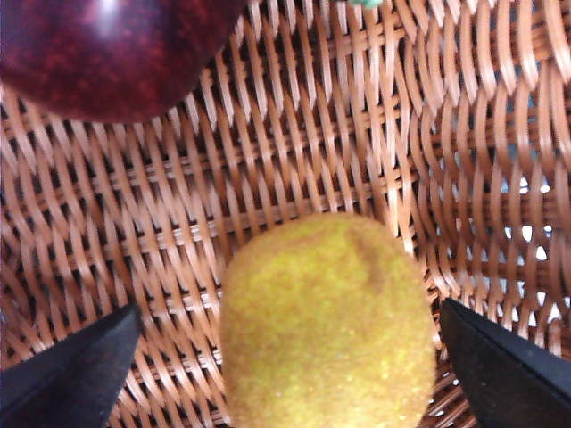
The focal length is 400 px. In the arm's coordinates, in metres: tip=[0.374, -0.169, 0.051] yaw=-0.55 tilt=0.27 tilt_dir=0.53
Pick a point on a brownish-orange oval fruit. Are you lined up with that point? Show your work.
Brownish-orange oval fruit: at (327, 324)
Going straight down, the gripper lands at: (295, 311)
Error right in the image ≈ 0.004 m
Error up in the image ≈ 0.008 m (measured in the arm's xy plane; from this camera angle, the point appears below the landing spot)
Image right, in the arm's axes = (cos(yaw), sin(yaw)) = (cos(-0.55), sin(-0.55)) = (0.853, -0.523)
Image up, in the arm's axes = (-sin(yaw), cos(yaw)) = (0.523, 0.853)
Move = error right · image right + error up · image up = 0.004 · (0.853, -0.523) + 0.008 · (0.523, 0.853) = (0.008, 0.005) m
New position = tip + move = (0.374, -0.169) + (0.008, 0.005) = (0.382, -0.164) m
Length of the move = √(0.008² + 0.005²) = 0.009 m
Lined up (within 0.02 m)? 0.009 < 0.02, so yes
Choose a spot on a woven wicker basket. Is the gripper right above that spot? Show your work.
Woven wicker basket: at (357, 144)
Going straight down, the gripper lands at: (295, 311)
Error right in the image ≈ 0.024 m
Error up in the image ≈ 0.051 m
Image right, in the arm's axes = (cos(yaw), sin(yaw)) = (cos(-0.55), sin(-0.55)) = (0.853, -0.523)
Image up, in the arm's axes = (-sin(yaw), cos(yaw)) = (0.523, 0.853)
Move = error right · image right + error up · image up = 0.024 · (0.853, -0.523) + 0.051 · (0.523, 0.853) = (0.047, 0.031) m
New position = tip + move = (0.374, -0.169) + (0.047, 0.031) = (0.421, -0.138) m
Length of the move = √(0.047² + 0.031²) = 0.056 m
Lined up (within 0.02 m)? 0.056 ≥ 0.02, so no
